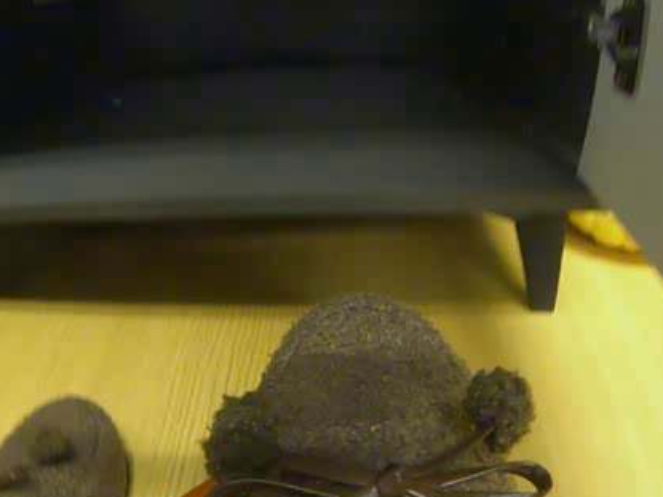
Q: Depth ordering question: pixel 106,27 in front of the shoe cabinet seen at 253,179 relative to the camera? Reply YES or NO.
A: NO
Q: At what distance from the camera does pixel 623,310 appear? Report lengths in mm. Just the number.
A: 387
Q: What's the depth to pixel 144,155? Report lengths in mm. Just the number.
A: 345
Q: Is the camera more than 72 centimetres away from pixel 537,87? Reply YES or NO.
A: NO
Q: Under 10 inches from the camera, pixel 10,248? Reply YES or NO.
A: NO
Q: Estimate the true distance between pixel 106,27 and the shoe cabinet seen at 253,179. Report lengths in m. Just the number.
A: 0.33
